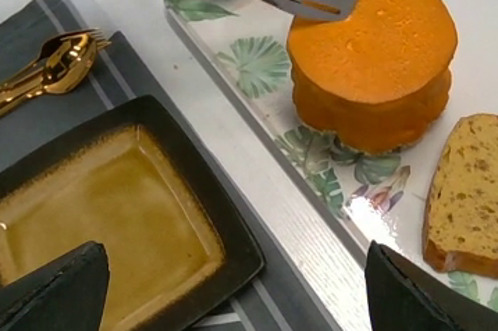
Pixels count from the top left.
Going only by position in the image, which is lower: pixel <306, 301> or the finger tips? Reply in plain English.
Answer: Pixel <306, 301> is lower in the image.
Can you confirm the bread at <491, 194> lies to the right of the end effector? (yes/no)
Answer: yes
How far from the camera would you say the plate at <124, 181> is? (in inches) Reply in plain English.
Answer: The depth is 17.4 in.
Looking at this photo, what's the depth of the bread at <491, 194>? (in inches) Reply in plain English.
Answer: 14.6 in from the camera.
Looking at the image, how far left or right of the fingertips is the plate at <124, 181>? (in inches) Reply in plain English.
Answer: 4.1 in left.
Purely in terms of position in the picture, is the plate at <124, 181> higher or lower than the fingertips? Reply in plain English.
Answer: The plate at <124, 181> is higher in the picture.
